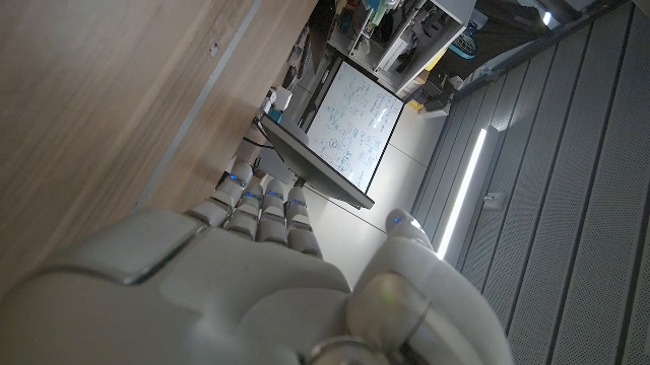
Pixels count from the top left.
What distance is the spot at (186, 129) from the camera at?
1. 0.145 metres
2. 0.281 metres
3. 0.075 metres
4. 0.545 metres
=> 2
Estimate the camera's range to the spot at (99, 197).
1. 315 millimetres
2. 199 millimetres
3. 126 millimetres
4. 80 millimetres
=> 2
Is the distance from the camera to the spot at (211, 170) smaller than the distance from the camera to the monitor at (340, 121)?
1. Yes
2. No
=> 1
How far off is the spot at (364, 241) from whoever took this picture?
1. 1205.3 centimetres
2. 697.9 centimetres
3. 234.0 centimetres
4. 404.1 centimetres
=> 3
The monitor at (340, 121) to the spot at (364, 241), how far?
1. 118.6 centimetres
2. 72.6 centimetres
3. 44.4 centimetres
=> 1
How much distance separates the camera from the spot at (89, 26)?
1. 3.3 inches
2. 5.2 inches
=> 2
